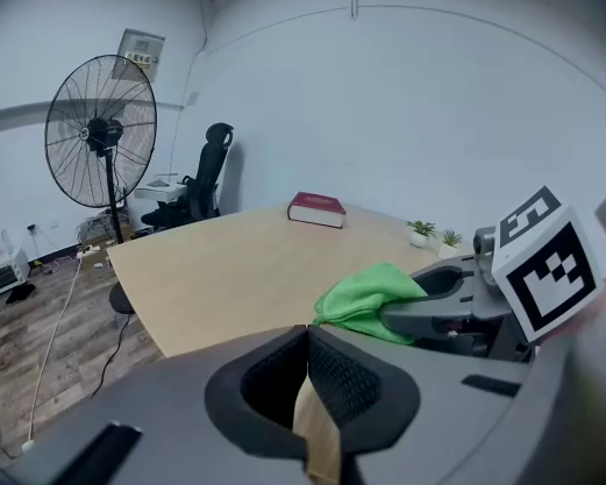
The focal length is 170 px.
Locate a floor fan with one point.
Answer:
[101,123]

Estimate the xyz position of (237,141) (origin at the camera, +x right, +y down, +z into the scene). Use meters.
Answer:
(-0.568, -0.876, 1.347)

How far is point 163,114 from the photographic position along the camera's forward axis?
1352 millimetres

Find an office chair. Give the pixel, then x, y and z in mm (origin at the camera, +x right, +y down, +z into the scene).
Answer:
[208, 172], at (-707, -520, 1174)

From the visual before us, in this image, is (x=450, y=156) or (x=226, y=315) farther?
(x=450, y=156)

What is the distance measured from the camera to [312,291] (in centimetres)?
25.6

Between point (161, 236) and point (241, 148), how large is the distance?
1.320 metres

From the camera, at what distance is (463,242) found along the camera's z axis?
69.3 centimetres

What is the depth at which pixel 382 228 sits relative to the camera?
0.628 m

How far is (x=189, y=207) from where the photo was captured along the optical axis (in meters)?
1.191

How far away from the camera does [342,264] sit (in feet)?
1.117

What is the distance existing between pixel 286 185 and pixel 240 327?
1180 mm

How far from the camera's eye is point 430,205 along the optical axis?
823 millimetres

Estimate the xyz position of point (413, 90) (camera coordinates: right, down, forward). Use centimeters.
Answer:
(60.0, -82.7, 67.1)

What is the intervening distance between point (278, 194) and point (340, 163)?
1.709 feet

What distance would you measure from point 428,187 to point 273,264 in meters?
0.944

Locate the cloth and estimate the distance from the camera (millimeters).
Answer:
(370,298), 168 millimeters

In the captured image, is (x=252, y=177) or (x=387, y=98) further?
(x=252, y=177)

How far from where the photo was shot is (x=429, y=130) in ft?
2.331

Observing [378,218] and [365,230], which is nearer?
[365,230]
